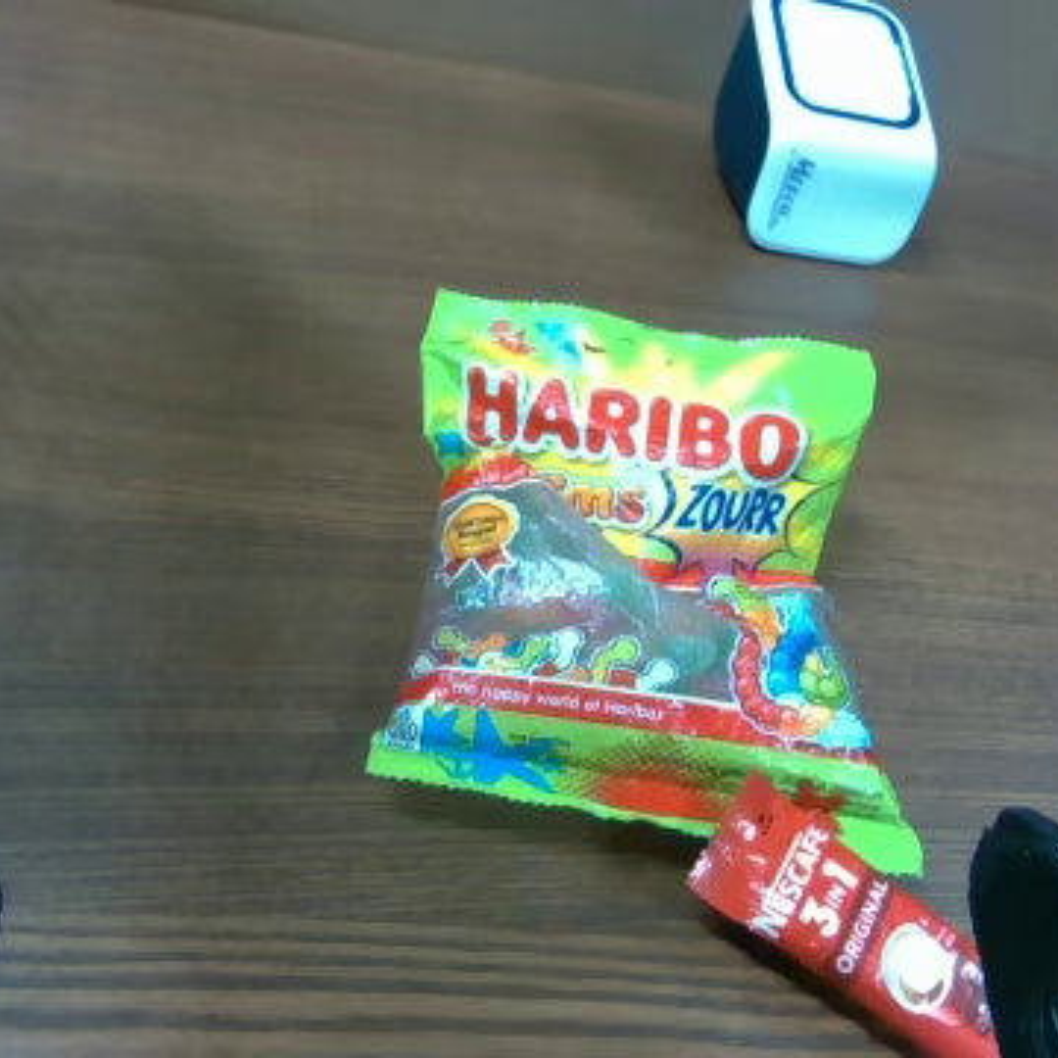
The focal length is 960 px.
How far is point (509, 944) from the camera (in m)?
0.22
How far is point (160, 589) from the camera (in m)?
0.27
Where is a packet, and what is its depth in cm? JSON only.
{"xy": [777, 877], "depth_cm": 22.2}
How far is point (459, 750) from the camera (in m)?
0.23
